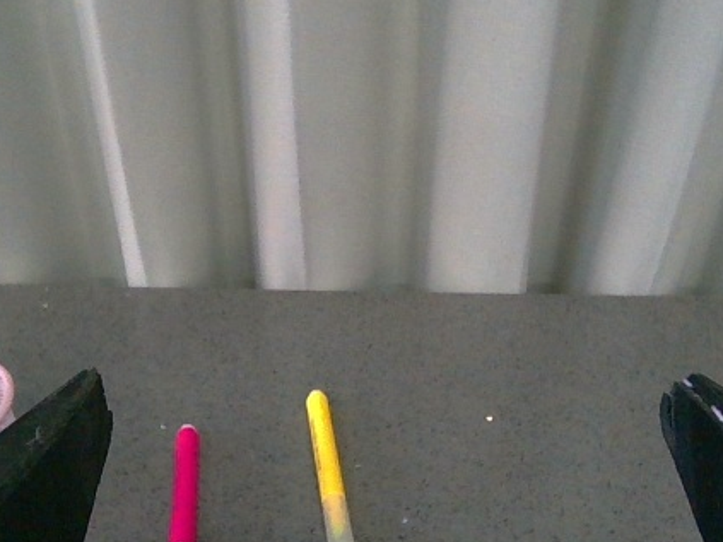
Along the approach direction, how far must the gripper still advance to reach the pink pen? Answer in centimeters. Just the number.
Answer: 20.7
